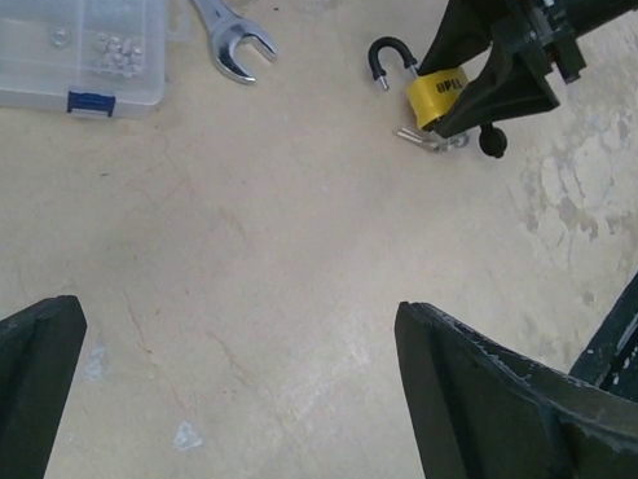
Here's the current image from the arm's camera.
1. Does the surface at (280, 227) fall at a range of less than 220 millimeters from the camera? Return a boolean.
False
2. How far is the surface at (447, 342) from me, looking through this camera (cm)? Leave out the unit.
11.6
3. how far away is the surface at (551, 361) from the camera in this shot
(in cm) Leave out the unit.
46.7
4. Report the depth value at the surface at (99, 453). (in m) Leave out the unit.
0.308
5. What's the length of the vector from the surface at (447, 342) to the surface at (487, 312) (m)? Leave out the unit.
0.351
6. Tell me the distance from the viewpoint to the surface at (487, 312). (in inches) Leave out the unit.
17.7
